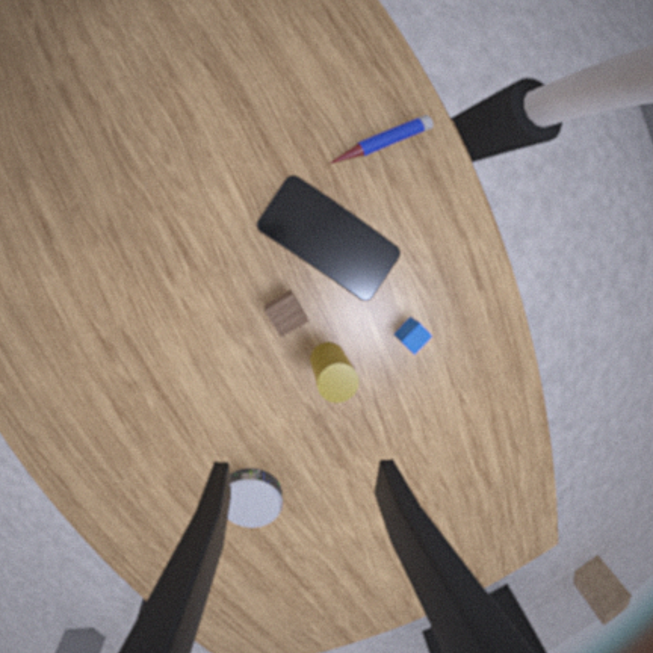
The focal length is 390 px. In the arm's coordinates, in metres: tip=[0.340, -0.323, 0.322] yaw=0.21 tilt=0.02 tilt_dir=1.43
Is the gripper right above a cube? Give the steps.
Cube: at (286, 313)
Going straight down, the gripper lands at: (282, 308)
Offset right in the image ≈ 0.004 m
Offset up in the image ≈ -0.005 m
Image right, in the arm's axes = (cos(yaw), sin(yaw)) = (cos(0.21), sin(0.21)) = (0.978, 0.208)
Image up, in the arm's axes = (-sin(yaw), cos(yaw)) = (-0.208, 0.978)
Move = offset right · image right + offset up · image up = 0.004 · (0.978, 0.208) + (-0.005) · (-0.208, 0.978) = (0.005, -0.004) m
Target = tip + move = (0.340, -0.323) + (0.005, -0.004) = (0.345, -0.327) m
Length of the move = √(0.005² + (-0.004)²) = 0.006 m
Lined up (within 0.02 m)? 0.006 < 0.02, so yes
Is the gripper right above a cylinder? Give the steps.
Cylinder: at (333, 372)
Going straight down, the gripper lands at: (282, 308)
Offset right in the image ≈ 0.050 m
Offset up in the image ≈ -0.056 m
Image right, in the arm's axes = (cos(yaw), sin(yaw)) = (cos(0.21), sin(0.21)) = (0.978, 0.208)
Image up, in the arm's axes = (-sin(yaw), cos(yaw)) = (-0.208, 0.978)
Move = offset right · image right + offset up · image up = 0.050 · (0.978, 0.208) + (-0.056) · (-0.208, 0.978) = (0.061, -0.044) m
Target = tip + move = (0.340, -0.323) + (0.061, -0.044) = (0.401, -0.367) m
Length of the move = √(0.061² + (-0.044)²) = 0.075 m
Lined up (within 0.02 m)? 0.075 ≥ 0.02, so no
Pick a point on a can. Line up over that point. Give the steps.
Can: at (254, 498)
Going straight down, the gripper lands at: (282, 308)
Offset right in the image ≈ -0.033 m
Offset up in the image ≈ -0.246 m
Image right, in the arm's axes = (cos(yaw), sin(yaw)) = (cos(0.21), sin(0.21)) = (0.978, 0.208)
Image up, in the arm's axes = (-sin(yaw), cos(yaw)) = (-0.208, 0.978)
Move = offset right · image right + offset up · image up = -0.033 · (0.978, 0.208) + (-0.246) · (-0.208, 0.978) = (0.019, -0.247) m
Target = tip + move = (0.340, -0.323) + (0.019, -0.247) = (0.359, -0.570) m
Length of the move = √(0.019² + (-0.247)²) = 0.248 m
Already lined up (within 0.02 m)? 0.248 ≥ 0.02, so no
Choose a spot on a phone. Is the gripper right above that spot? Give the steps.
Phone: at (328, 238)
Going straight down, the gripper lands at: (282, 308)
Offset right in the image ≈ 0.051 m
Offset up in the image ≈ 0.075 m
Image right, in the arm's axes = (cos(yaw), sin(yaw)) = (cos(0.21), sin(0.21)) = (0.978, 0.208)
Image up, in the arm's axes = (-sin(yaw), cos(yaw)) = (-0.208, 0.978)
Move = offset right · image right + offset up · image up = 0.051 · (0.978, 0.208) + 0.075 · (-0.208, 0.978) = (0.034, 0.084) m
Target = tip + move = (0.340, -0.323) + (0.034, 0.084) = (0.374, -0.239) m
Length of the move = √(0.034² + 0.084²) = 0.091 m
Lined up (within 0.02 m)? 0.091 ≥ 0.02, so no
